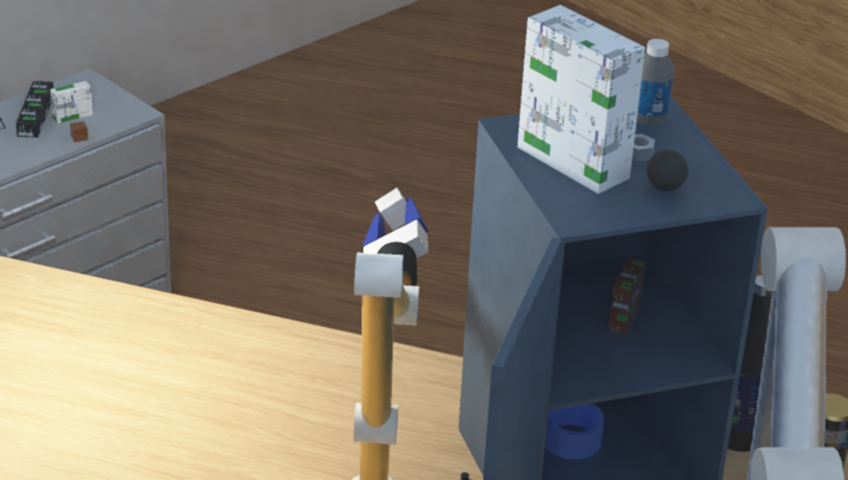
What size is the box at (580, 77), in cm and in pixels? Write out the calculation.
Real size ≈ 21.4 cm
Opposite edges: (569, 176), (588, 19)
Size in the image = √((588 - 569)² + (176 - 19)²) = 158 px
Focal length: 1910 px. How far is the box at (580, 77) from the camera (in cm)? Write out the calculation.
Depth = focal length × real size / size in the image = 1910 × 21.4 / 158 = 258.7 cm
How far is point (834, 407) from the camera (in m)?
2.920
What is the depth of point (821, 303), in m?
2.454
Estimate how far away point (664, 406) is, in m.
2.969
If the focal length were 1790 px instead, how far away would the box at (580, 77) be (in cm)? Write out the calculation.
Depth = focal length × real size / size in the image = 1790 × 21.4 / 158 = 242.4 cm
